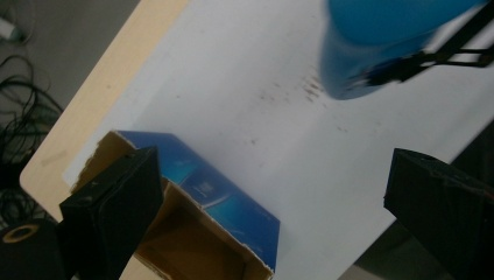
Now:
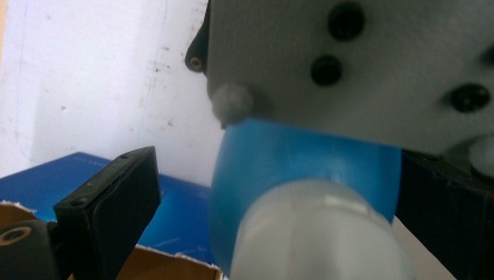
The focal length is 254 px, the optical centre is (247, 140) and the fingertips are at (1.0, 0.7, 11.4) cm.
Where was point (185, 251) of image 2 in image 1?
[249, 245]
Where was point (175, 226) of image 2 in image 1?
[240, 224]
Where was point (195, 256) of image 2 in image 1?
[255, 252]
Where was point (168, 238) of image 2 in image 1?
[237, 229]
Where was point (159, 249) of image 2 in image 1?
[232, 234]
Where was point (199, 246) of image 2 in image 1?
[258, 247]
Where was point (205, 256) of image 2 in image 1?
[262, 256]
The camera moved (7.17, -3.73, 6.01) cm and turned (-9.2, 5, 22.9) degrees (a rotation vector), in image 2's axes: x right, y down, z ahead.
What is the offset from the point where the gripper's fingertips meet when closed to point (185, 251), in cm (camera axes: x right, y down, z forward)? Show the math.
Match in image 1: (249, 245)
Lens distortion: small
With the camera's turn undone = (249, 245) rotated by (9.2, -5, -22.9) degrees = (259, 196)
Disparity in x = 259 − 185 = 74 px
Pixels from centre = 259 − 247 = 12 px
Depth = (focal length × move right − pixels from centre × move ahead) / disparity = (254 × 7.17 − 12 × 6.01) / 74 = (1821.18 − 72.12) / 74 = 1749.06 / 74 = 23.6 cm
Right of the camera = (x − centre x) × depth / focal length = (185 − 247) × 23.6 / 254 = -5.8 cm
Down from the camera = (y − centre y) × depth / focal length = (251 − 140) × 23.6 / 254 = 10.3 cm
From the fingertips = (right, down, depth) − fingertips = (-5.8, 10.3, 23.6) − (1.0, 0.7, 11.4) = (-6.8, 9.6, 12.2) cm
If I closed now, would that point be between the fingertips? no
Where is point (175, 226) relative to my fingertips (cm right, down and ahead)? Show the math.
Match in image 1: (240, 224)
Lens distortion: small
With the camera's turn undone = (240, 224) rotated by (9.2, -5, -22.9) degrees = (243, 182)
Disparity in x = 243 − 175 = 68 px
Pixels from centre = 243 − 247 = -4 px
Depth = (focal length × move right − pixels from centre × move ahead) / disparity = (254 × 7.17 − (-4) × 6.01) / 68 = (1821.18 − (-24.04)) / 68 = 1845.22 / 68 = 27.1 cm
Right of the camera = (x − centre x) × depth / focal length = (175 − 247) × 27.1 / 254 = -7.7 cm
Down from the camera = (y − centre y) × depth / focal length = (226 − 140) × 27.1 / 254 = 9.2 cm
From the fingertips = (right, down, depth) − fingertips = (-7.7, 9.2, 27.1) − (1.0, 0.7, 11.4) = (-8.7, 8.5, 15.7) cm
If I closed now, would that point be between the fingertips? no
